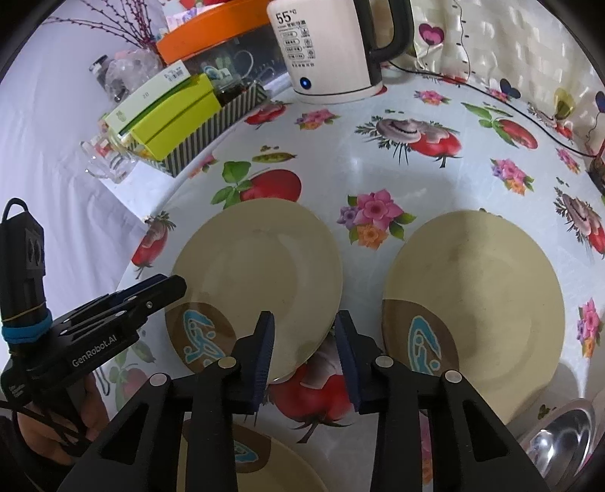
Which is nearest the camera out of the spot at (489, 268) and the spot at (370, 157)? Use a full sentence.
Depth-wise, of the spot at (489, 268) and the spot at (370, 157), the nearer is the spot at (489, 268).
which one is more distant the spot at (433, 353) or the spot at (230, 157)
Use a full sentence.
Looking at the spot at (433, 353) and the spot at (230, 157), the one further back is the spot at (230, 157).
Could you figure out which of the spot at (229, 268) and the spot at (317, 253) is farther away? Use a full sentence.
Of the spot at (229, 268) and the spot at (317, 253), the one with the larger depth is the spot at (229, 268).
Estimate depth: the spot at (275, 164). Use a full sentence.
The depth of the spot at (275, 164) is 24 centimetres.
